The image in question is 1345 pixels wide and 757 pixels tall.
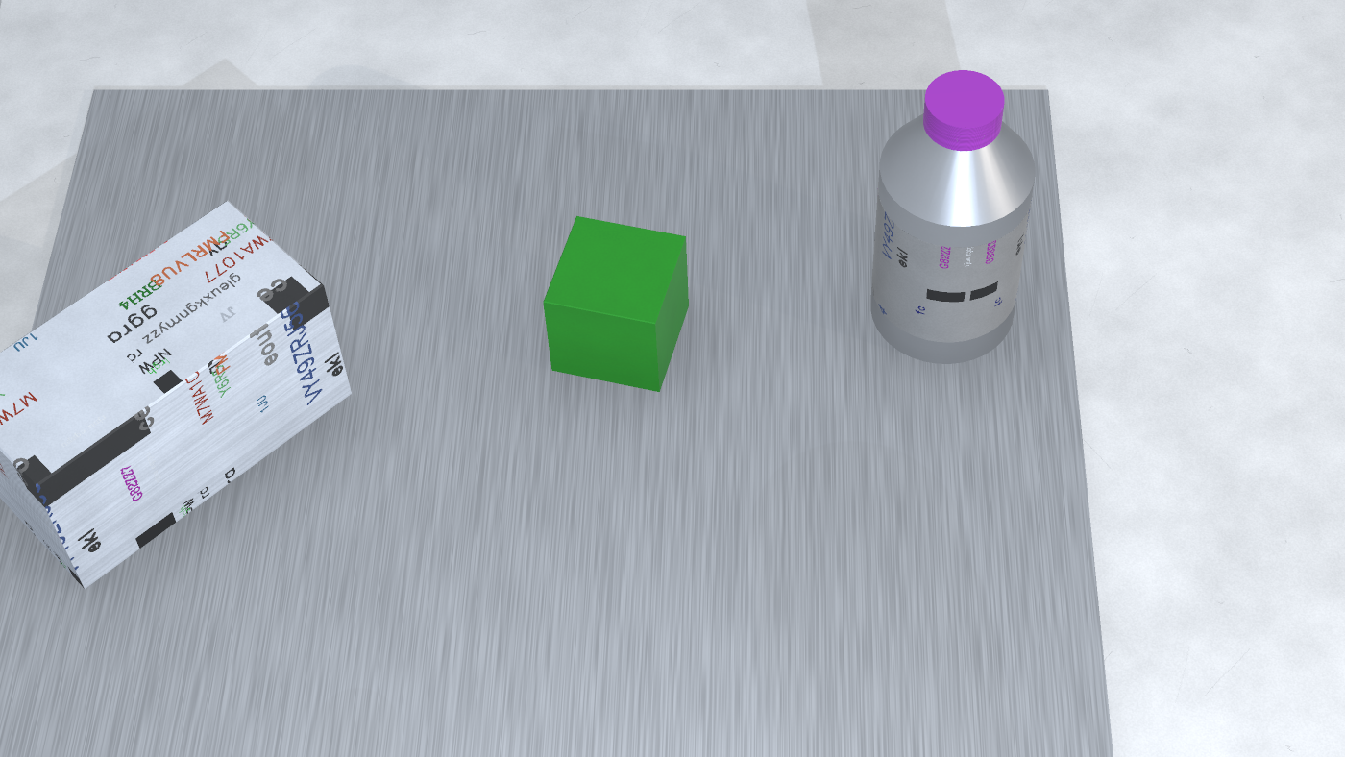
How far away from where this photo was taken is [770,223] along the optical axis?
957 mm

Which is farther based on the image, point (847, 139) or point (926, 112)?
point (847, 139)

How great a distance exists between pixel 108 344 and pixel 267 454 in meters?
0.087

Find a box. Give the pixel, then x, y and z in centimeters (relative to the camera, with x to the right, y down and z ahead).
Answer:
[162,390], at (-19.3, 0.5, 82.2)

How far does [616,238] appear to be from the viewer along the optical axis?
894 mm

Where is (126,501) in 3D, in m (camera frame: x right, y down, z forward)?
(-0.211, 0.048, 0.842)

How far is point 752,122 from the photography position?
3.260ft

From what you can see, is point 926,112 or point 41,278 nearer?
point 926,112

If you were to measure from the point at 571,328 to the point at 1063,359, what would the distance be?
20.6 cm

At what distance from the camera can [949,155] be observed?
2.721 feet

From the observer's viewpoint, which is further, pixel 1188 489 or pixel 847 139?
pixel 847 139

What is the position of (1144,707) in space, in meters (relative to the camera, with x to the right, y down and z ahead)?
(0.177, 0.123, 0.814)

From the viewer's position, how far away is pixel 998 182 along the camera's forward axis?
83.5cm

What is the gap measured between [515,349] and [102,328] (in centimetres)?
17.4

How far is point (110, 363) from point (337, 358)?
96 mm

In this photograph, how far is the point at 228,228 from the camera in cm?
86.9

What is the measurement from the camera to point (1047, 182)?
3.171ft

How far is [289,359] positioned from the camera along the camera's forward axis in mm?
863
